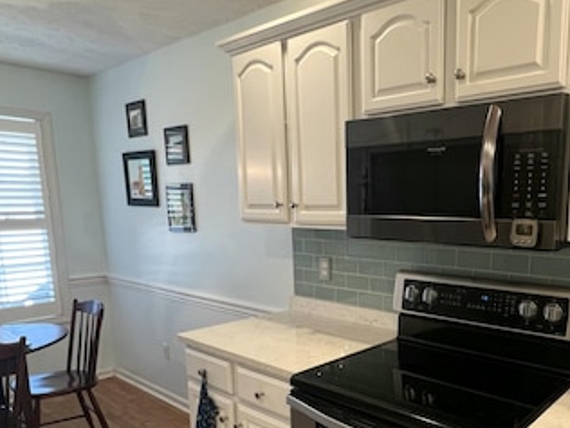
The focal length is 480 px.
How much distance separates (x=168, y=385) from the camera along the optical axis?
3.86 meters

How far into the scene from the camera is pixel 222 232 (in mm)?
3228

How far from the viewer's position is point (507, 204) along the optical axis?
4.20ft

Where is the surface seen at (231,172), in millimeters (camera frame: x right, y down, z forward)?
(-281, -231, 3100)

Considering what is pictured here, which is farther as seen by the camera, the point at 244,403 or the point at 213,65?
the point at 213,65

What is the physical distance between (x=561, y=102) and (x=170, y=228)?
299cm

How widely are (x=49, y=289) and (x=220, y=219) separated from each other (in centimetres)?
202

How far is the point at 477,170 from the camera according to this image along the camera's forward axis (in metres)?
1.37

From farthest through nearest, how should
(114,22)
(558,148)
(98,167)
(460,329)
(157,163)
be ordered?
(98,167) > (157,163) > (114,22) > (460,329) > (558,148)

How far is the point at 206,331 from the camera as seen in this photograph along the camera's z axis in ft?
7.54

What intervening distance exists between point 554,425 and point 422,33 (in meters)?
1.27

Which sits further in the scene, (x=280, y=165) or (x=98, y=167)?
(x=98, y=167)

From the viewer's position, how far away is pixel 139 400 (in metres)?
4.01

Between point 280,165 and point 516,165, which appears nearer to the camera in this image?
point 516,165

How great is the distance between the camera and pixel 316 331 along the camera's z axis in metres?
2.18

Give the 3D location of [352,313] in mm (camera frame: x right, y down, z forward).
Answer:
(337, 487, 2273)

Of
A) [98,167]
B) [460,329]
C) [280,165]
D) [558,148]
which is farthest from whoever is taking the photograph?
[98,167]

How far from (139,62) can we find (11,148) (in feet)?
4.15

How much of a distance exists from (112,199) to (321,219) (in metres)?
2.91

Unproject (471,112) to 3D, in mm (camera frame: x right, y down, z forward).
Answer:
(561, -302, 1384)

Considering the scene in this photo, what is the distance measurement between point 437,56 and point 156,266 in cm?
297

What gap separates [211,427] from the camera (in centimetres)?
212

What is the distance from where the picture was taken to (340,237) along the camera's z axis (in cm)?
235
